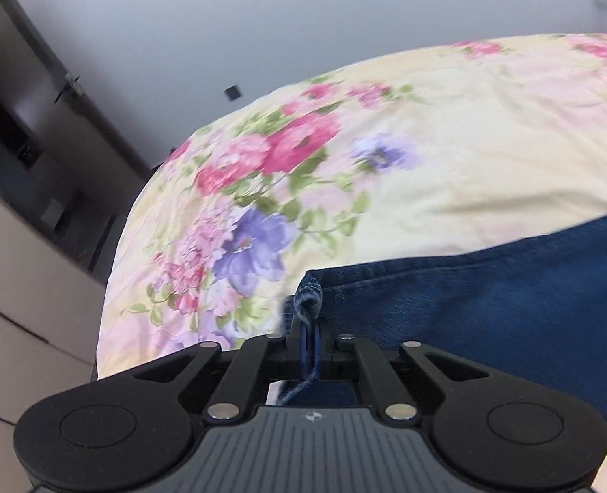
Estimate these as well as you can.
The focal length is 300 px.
| estimated depth of the surface at (120,260) | 44 cm |
| depth to the surface at (522,366) | 17 cm |
| distance from the surface at (509,35) to the surface at (182,199) | 195 cm |
| 3D distance between the surface at (158,123) and the surface at (476,256) | 220 cm |
